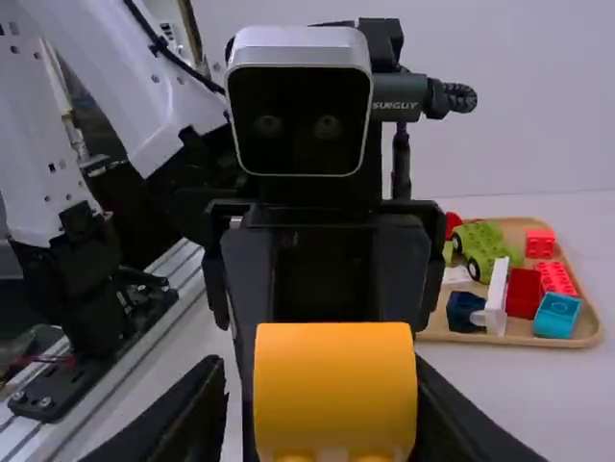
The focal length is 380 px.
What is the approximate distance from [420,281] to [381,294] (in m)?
0.014

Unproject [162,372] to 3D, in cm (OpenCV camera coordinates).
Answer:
(-17.0, 16.0, 43.7)

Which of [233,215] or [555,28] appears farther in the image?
[555,28]

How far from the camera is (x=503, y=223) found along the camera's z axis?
58.9 cm

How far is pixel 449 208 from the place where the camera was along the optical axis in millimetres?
685

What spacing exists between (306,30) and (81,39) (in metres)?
0.187

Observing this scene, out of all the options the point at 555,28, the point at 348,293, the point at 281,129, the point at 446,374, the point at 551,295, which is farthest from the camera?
the point at 555,28

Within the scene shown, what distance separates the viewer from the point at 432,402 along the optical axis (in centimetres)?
6.7

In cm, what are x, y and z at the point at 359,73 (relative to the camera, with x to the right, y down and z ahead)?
(1.4, -4.6, 10.6)

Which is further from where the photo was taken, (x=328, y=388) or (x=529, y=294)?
(x=529, y=294)

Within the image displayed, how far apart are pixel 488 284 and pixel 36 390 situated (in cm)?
51.5

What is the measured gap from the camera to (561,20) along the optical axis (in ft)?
1.805

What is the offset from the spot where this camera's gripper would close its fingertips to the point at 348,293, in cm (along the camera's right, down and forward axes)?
(1.5, -1.2, 5.7)

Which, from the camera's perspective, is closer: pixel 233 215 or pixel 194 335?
pixel 233 215

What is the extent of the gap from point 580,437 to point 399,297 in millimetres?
287

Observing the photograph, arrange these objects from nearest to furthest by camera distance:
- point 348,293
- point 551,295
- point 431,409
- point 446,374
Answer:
point 431,409 → point 348,293 → point 446,374 → point 551,295

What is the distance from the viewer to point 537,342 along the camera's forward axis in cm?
37.2

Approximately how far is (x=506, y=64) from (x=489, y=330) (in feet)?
1.456

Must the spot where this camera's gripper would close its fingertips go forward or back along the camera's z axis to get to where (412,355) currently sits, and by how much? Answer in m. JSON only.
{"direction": "back", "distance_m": 0.017}

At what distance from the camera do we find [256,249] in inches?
5.14

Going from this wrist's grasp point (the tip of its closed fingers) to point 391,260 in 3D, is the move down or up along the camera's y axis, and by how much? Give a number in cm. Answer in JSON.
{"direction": "up", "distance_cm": 2.6}

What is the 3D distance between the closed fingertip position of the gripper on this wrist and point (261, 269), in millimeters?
42

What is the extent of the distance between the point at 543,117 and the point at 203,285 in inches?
23.98

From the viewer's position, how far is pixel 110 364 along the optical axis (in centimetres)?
40.3

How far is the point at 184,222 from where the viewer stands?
0.798ft

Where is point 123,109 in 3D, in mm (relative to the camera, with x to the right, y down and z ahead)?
(-116, -79, 234)

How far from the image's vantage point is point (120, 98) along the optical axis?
0.763 feet
